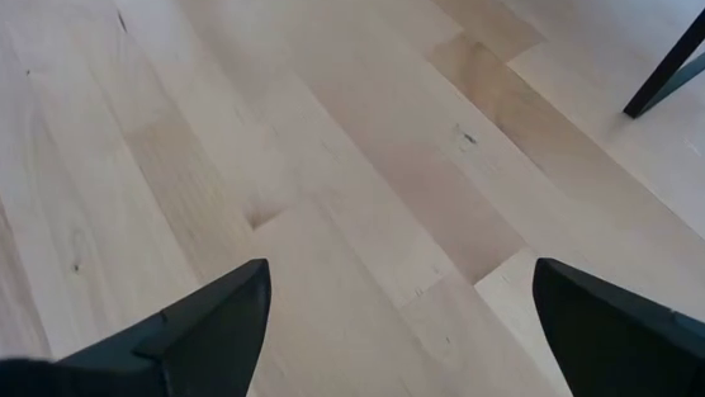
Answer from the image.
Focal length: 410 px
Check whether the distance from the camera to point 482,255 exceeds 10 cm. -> yes
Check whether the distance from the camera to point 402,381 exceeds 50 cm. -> no
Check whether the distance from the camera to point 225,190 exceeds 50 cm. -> no
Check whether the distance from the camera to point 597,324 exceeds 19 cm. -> no
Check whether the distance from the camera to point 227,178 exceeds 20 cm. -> yes
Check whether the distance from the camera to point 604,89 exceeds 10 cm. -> yes
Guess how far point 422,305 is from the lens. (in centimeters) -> 25.2 cm
